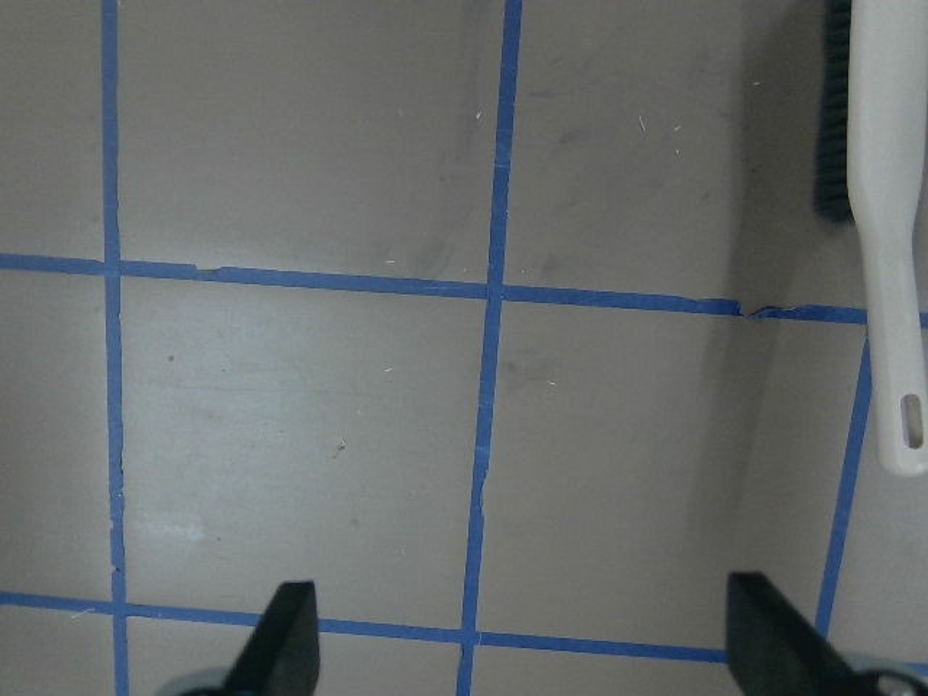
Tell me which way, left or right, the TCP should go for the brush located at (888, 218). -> right
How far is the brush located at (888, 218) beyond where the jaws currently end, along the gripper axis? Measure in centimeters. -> 20.6 cm
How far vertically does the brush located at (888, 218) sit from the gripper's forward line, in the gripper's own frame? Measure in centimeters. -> up by 10.7 cm
